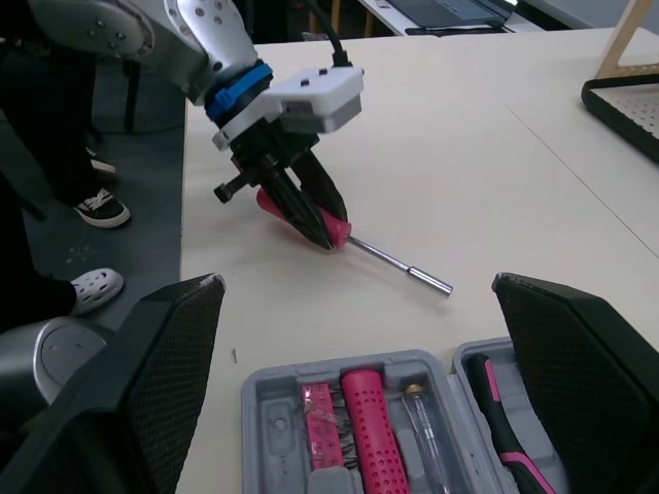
more distant of the screwdriver @ 396,267 / the point at 490,419: screwdriver @ 396,267
depth at the point at 118,205 (mm): 1243
range to the point at 339,244 (mm): 312
